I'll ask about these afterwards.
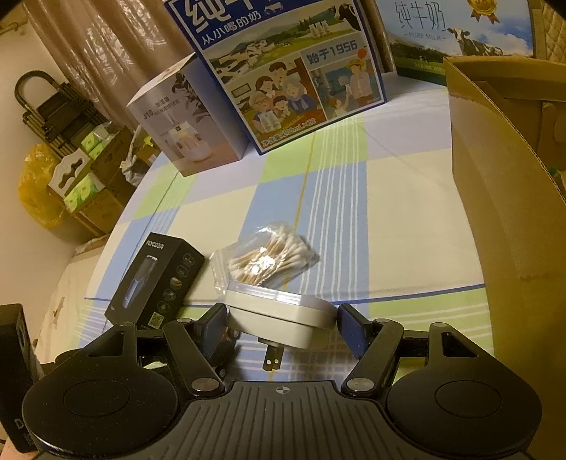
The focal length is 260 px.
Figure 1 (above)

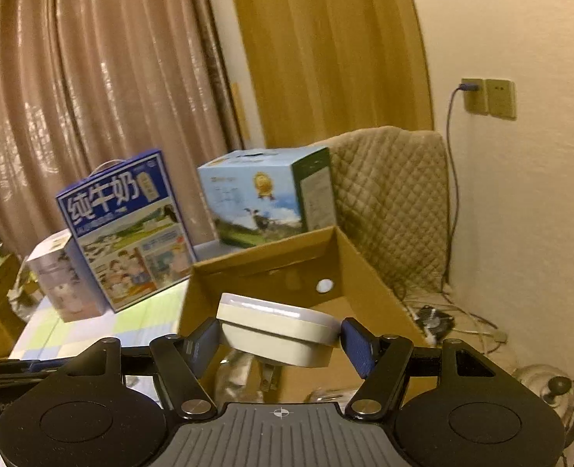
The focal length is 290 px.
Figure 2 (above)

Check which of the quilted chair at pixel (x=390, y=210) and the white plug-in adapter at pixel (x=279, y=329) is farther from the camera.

the quilted chair

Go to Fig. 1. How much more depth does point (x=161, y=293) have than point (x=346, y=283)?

41 millimetres

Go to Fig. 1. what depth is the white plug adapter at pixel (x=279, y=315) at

120 millimetres

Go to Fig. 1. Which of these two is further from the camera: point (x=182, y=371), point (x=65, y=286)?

point (x=65, y=286)

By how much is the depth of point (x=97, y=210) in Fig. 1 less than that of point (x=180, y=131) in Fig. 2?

328 millimetres

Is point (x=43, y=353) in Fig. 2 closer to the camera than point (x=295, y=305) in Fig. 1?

no

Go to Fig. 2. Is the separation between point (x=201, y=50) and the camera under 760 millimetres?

no

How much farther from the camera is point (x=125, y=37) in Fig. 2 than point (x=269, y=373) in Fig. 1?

903 millimetres

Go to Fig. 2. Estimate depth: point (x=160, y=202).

525 millimetres

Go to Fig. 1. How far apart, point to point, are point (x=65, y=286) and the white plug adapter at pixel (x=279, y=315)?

1588 millimetres

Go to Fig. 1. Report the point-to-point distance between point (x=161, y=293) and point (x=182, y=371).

221 millimetres

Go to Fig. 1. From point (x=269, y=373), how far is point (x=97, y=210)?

1213 millimetres

